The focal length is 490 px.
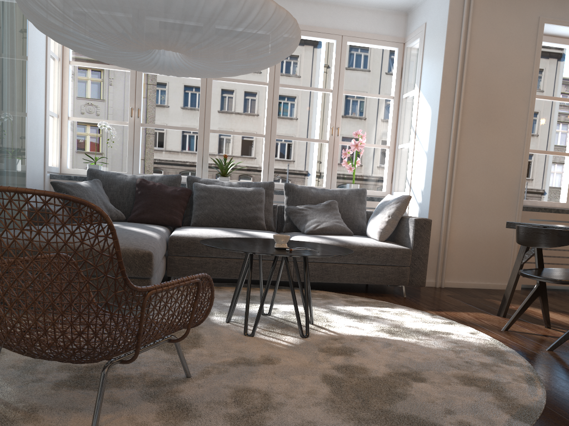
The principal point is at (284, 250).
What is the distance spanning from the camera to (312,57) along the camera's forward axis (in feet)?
184

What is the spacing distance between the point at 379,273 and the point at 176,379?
2.34 meters

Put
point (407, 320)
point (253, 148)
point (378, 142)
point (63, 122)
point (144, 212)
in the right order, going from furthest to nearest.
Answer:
point (253, 148) → point (378, 142) → point (63, 122) → point (144, 212) → point (407, 320)

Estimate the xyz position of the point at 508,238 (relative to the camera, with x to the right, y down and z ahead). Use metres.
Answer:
(2.15, -0.11, 4.70)

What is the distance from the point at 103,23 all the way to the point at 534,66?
393cm

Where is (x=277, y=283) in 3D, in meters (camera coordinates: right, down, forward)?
(-0.04, 0.20, 2.95)

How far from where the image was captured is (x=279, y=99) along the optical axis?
57.3 metres

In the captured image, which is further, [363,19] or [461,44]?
[363,19]

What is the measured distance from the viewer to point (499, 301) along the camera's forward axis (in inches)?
162

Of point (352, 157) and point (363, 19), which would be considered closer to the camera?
point (363, 19)

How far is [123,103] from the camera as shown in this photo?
190ft

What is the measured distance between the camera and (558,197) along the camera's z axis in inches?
2047

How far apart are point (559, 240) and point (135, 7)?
2.42 metres

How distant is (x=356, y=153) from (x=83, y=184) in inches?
106

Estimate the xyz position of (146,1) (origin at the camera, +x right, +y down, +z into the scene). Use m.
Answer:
(-0.58, -1.05, 2.08)

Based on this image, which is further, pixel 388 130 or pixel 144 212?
pixel 388 130

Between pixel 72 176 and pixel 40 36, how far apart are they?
120 cm

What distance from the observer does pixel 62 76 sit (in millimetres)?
4772

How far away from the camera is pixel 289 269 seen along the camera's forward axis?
8.44ft

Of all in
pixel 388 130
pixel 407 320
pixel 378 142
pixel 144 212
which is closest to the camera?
pixel 407 320

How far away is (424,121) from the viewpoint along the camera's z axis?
15.5 feet

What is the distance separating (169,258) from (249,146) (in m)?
56.2

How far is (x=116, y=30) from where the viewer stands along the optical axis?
7.53 feet
